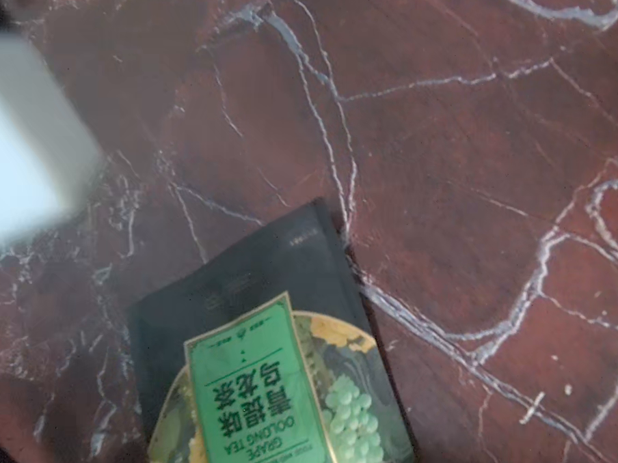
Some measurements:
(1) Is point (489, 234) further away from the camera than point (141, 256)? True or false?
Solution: false
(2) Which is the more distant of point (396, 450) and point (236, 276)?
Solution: point (236, 276)
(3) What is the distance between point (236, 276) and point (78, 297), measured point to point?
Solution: 67 millimeters
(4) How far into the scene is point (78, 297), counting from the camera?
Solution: 189 millimeters
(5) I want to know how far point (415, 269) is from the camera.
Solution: 132 millimeters
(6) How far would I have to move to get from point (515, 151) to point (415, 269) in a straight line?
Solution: 44 millimeters
